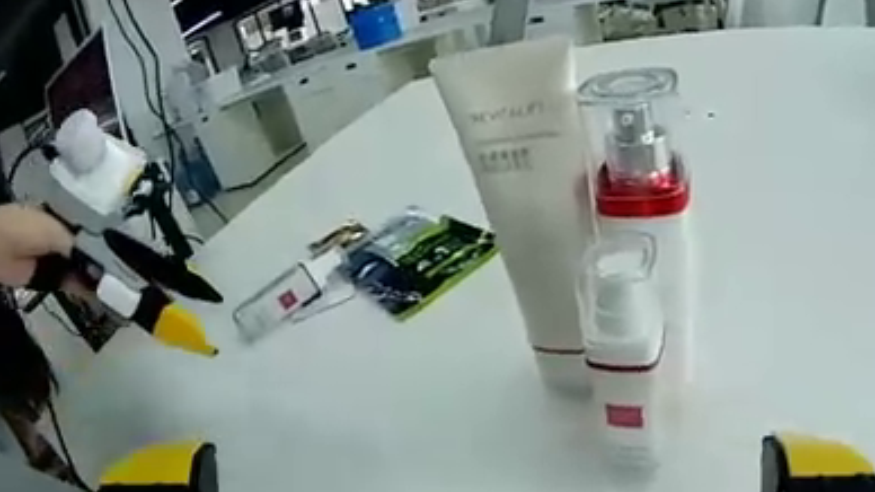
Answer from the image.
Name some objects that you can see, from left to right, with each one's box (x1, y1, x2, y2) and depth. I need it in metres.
- computer monitor: [268, 2, 304, 32]; 4.935 m
- green and black packet: [345, 208, 496, 320]; 0.426 m
- blue box: [347, 2, 401, 50]; 2.639 m
- white squeeze tube: [431, 38, 593, 390]; 0.184 m
- red and white bottle: [577, 68, 697, 384]; 0.170 m
- clear small bottle: [577, 232, 665, 469]; 0.153 m

